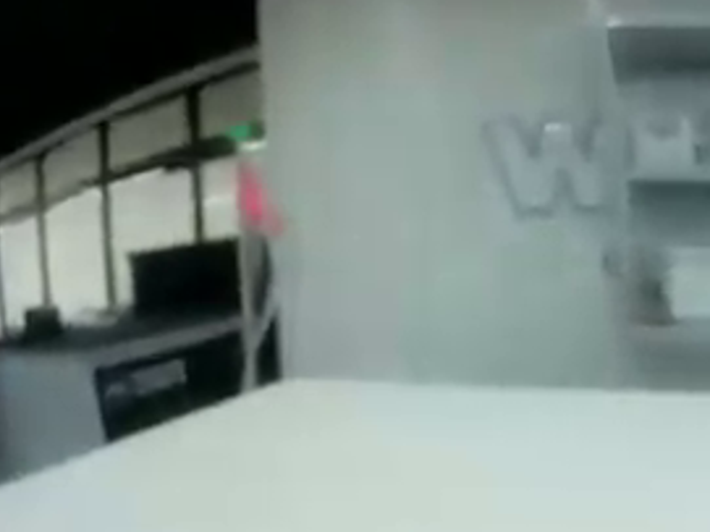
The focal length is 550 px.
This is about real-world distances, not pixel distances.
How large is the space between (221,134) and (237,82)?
1.273ft

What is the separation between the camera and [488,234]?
259.6cm

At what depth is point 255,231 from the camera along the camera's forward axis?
2.772m

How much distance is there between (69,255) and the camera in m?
4.256

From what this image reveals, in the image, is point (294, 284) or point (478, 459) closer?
point (478, 459)

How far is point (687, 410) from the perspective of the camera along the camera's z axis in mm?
704

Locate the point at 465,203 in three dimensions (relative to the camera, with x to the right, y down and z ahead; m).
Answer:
(0.530, -0.311, 2.637)

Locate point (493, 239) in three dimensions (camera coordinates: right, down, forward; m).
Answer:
(0.660, -0.135, 2.588)

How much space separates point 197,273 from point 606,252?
2046mm

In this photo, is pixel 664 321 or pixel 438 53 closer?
pixel 664 321

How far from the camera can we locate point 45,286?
4368 millimetres

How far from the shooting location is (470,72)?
264.2 cm

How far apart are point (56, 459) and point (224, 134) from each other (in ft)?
8.001

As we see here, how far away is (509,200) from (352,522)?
2348 millimetres

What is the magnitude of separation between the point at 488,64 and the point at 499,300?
3.865ft

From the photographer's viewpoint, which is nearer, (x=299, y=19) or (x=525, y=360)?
(x=525, y=360)

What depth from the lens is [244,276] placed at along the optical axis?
2.758m

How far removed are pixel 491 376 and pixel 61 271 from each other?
3.645m

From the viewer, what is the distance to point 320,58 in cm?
278.3

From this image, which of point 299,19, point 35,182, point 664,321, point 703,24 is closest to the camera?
point 703,24

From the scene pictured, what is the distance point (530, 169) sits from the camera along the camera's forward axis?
2.574 m

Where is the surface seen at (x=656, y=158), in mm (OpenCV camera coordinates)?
(1164, -454, 1906)

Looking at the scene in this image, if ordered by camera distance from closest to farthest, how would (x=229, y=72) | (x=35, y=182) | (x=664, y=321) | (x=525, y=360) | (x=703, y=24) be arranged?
(x=703, y=24)
(x=664, y=321)
(x=525, y=360)
(x=229, y=72)
(x=35, y=182)
